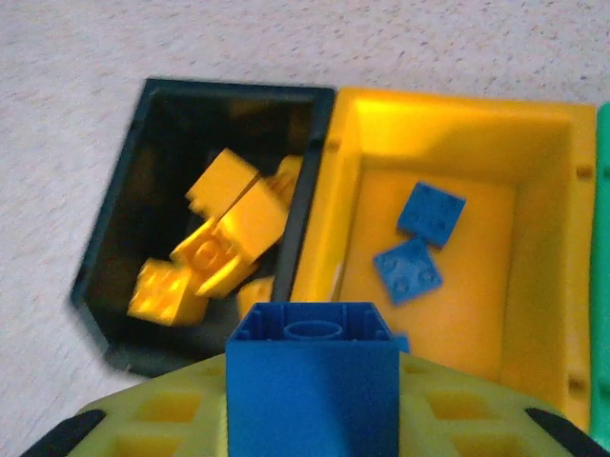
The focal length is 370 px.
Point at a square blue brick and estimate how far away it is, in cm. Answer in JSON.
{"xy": [315, 368], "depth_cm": 6.3}
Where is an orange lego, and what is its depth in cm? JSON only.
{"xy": [164, 300], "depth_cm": 22.6}
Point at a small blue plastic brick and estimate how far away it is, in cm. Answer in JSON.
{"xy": [431, 213], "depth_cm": 22.4}
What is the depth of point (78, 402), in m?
0.264
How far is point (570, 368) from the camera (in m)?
0.142
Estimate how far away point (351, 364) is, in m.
0.063
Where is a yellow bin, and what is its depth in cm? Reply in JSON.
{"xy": [505, 321], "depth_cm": 21.5}
